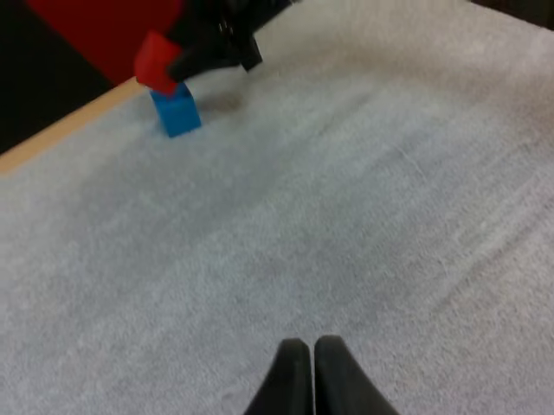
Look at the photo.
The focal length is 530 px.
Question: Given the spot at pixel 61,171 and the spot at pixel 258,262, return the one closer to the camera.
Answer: spot at pixel 258,262

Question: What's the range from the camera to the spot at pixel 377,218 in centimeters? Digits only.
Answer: 48.3

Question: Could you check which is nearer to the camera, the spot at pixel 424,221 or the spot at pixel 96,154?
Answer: spot at pixel 424,221

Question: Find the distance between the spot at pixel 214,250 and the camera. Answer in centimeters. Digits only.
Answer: 48.0

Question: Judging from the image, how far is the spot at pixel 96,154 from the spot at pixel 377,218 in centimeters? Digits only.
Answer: 31.4

